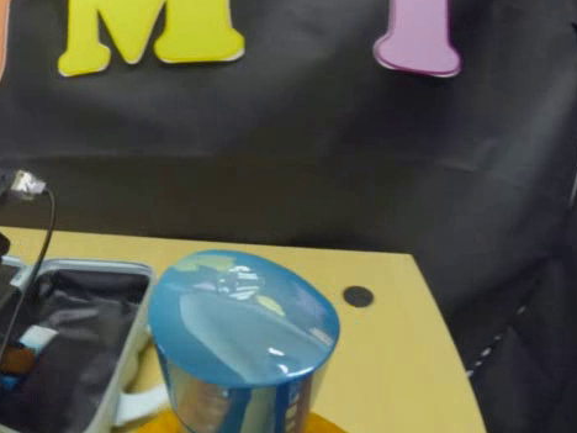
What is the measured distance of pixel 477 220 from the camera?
795mm

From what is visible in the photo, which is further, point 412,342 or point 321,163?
point 321,163

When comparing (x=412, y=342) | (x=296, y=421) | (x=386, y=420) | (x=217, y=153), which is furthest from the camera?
(x=217, y=153)

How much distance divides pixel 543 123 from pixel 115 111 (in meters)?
0.828

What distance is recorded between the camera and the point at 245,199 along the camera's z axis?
0.762m

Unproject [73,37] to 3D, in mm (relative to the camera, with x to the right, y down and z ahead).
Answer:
(-364, -386, 595)

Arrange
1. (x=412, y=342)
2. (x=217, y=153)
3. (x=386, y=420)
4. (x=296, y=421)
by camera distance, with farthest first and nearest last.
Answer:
(x=217, y=153) > (x=412, y=342) > (x=386, y=420) > (x=296, y=421)

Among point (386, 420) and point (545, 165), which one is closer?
point (386, 420)

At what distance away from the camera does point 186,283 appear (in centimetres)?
7.7

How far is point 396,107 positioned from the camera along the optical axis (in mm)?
682

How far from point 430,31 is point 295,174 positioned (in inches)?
15.33

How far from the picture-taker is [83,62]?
62.4 centimetres

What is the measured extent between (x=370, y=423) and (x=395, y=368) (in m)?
0.109

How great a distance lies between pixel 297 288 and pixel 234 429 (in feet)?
0.114

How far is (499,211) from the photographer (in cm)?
78.6

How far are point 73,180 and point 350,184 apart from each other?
1.737 feet

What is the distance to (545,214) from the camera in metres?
0.795

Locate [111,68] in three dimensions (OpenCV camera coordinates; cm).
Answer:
(-30.0, -31.4, 63.7)

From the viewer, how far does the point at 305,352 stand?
6.7cm

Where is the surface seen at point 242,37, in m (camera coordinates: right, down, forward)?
(-0.065, -0.345, 0.623)

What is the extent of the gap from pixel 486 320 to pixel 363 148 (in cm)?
61.5

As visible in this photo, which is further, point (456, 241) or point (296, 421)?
point (456, 241)

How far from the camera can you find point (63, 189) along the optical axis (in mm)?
715
